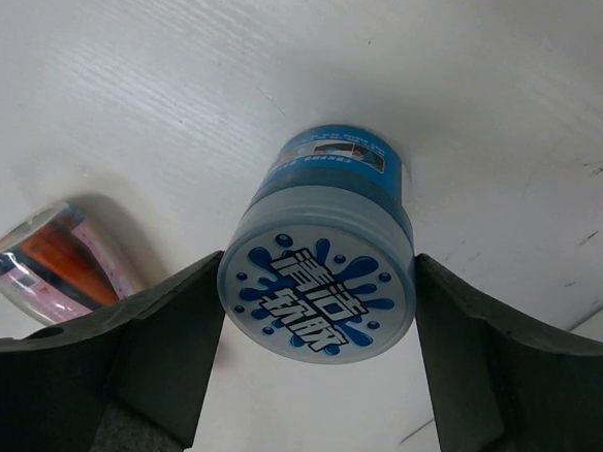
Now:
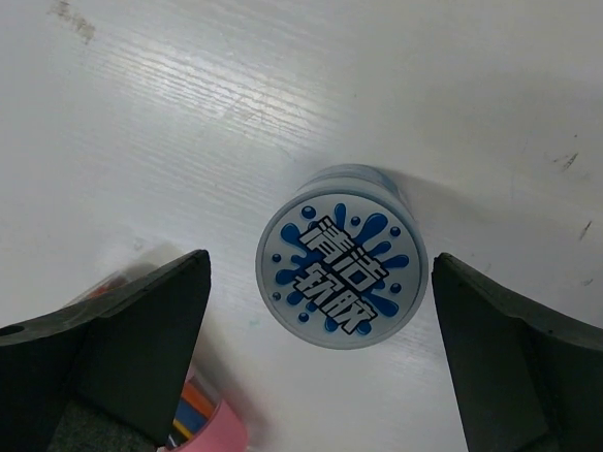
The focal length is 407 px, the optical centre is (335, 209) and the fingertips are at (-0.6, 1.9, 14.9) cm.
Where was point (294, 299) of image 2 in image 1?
[259, 315]
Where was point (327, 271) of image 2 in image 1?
[299, 298]
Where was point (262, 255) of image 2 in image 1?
[225, 271]
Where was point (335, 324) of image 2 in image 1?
[301, 341]
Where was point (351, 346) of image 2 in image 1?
[316, 361]
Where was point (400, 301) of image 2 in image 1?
[375, 336]
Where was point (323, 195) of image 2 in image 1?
[304, 225]
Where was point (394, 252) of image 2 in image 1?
[379, 295]
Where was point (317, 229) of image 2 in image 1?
[292, 258]
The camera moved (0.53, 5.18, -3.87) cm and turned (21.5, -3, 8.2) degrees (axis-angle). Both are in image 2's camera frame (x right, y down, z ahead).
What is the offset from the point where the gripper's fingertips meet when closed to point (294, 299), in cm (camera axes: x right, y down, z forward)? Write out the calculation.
Same point in image 1: (259, 315)
Lens distortion: small
Without the rotation = (259, 315) rotated by (-21.5, 3, -8.2) degrees = (299, 515)
Disparity in y = 515 - 299 = 216 px
Pixels from centre = 515 - 209 = 306 px
Depth = (focal length * move down - pixels from centre * move ahead) / disparity = (407 * 5.18 - 306 * (-3.87)) / 216 = (2108.26 - (-1184.22)) / 216 = 3292.48 / 216 = 15.2 cm
Right of the camera = (x - centre x) * depth / focal length = (294 - 335) * 15.2 / 407 = -1.5 cm
Down from the camera = (y - centre y) * depth / focal length = (299 - 209) * 15.2 / 407 = 3.4 cm
From the fingertips = (right, down, depth) - fingertips = (-1.5, 3.4, 15.2) - (-0.6, 1.9, 14.9) = (-0.9, 1.5, 0.3) cm
Would the fingertips close on that exact spot? maybe
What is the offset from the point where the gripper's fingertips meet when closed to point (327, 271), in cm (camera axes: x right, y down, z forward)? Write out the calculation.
Same point in image 1: (299, 298)
Lens distortion: small
Without the rotation = (299, 298) rotated by (-21.5, 3, -8.2) degrees = (344, 484)
Disparity in y = 484 - 271 = 213 px
Pixels from centre = 484 - 209 = 275 px
Depth = (focal length * move down - pixels from centre * move ahead) / disparity = (407 * 5.18 - 275 * (-3.87)) / 213 = (2108.26 - (-1064.25)) / 213 = 3172.51 / 213 = 14.9 cm
Right of the camera = (x - centre x) * depth / focal length = (327 - 335) * 14.9 / 407 = -0.3 cm
Down from the camera = (y - centre y) * depth / focal length = (271 - 209) * 14.9 / 407 = 2.3 cm
From the fingertips = (right, down, depth) - fingertips = (-0.3, 2.3, 14.9) - (-0.6, 1.9, 14.9) = (0.3, 0.4, 0.0) cm
Would the fingertips close on that exact spot? yes
